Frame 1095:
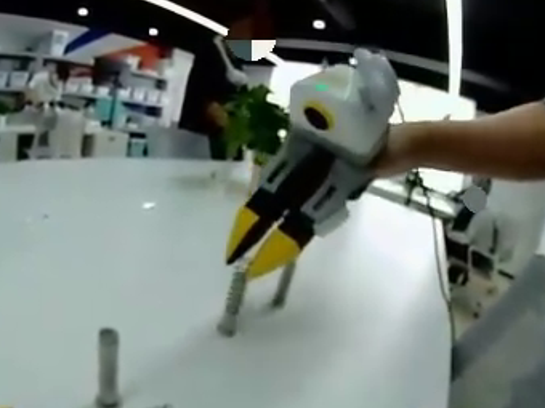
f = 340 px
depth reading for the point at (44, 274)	30 centimeters.
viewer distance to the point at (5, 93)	331 centimeters.
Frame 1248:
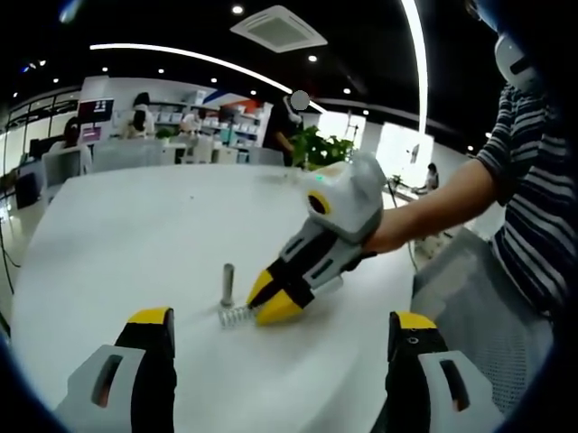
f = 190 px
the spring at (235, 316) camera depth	20 centimeters.
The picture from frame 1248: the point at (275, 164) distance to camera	161 centimeters.
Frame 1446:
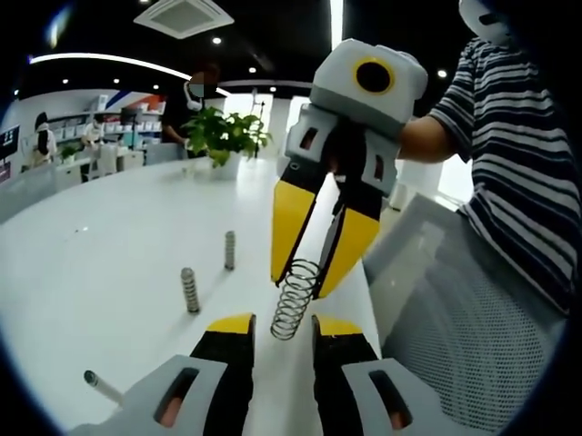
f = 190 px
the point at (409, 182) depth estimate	371 centimeters.
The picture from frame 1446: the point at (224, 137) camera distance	70 centimeters.
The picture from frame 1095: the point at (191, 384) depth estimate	21 centimeters.
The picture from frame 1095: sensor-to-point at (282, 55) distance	523 centimeters.
